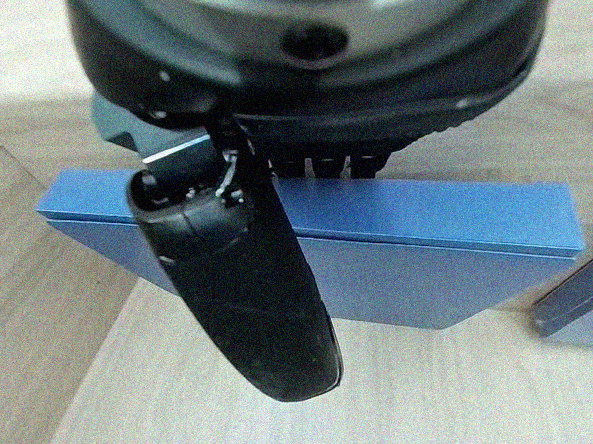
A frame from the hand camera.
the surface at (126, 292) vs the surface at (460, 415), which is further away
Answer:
The surface at (126, 292).
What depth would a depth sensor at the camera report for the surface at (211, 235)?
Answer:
About 5.6cm.
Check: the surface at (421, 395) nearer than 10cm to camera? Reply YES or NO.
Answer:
NO.
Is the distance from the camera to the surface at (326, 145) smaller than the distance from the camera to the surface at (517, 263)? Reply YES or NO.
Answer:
YES.
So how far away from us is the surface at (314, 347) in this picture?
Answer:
About 8.2cm.
